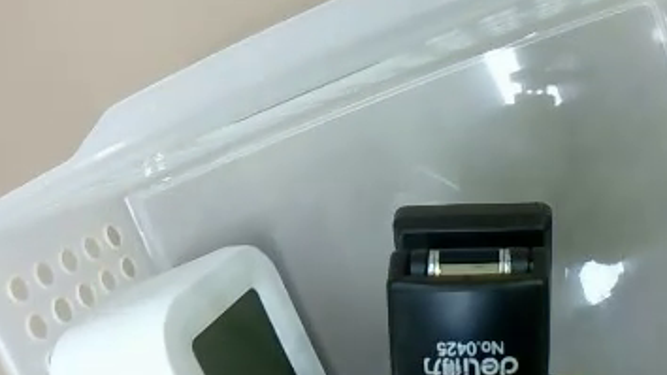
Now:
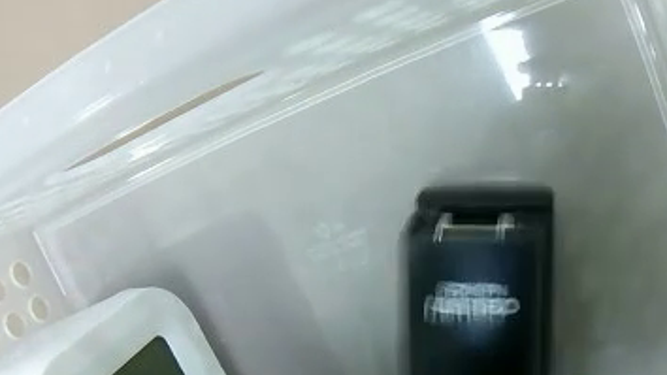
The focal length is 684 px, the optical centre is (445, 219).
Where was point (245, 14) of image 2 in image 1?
[403, 11]
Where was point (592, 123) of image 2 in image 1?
[627, 115]
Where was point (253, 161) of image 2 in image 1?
[339, 138]
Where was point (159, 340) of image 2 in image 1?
[252, 291]
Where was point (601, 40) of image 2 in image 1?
[637, 48]
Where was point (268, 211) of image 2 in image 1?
[350, 182]
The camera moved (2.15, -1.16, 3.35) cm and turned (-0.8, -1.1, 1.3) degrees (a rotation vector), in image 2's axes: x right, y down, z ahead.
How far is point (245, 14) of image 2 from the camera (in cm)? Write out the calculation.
Same point in image 1: (403, 11)
Lens distortion: too large to triangulate
Depth by eye ≈ 9.0 cm
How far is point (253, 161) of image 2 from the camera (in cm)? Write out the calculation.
Same point in image 1: (339, 138)
Lens distortion: small
Corrected for the turn = (339, 138) rotated by (0.8, 1.1, -1.3) degrees = (350, 131)
Shift in x = 350 − 253 = 97 px
Pixels from centre = 350 − 445 = -95 px
Depth = (focal length × move right − pixels from centre × move ahead) / shift = (684 × 2.15 − (-95) × 3.35) / 97 = (1470.6 − (-318.25)) / 97 = 1788.85 / 97 = 18.4 cm
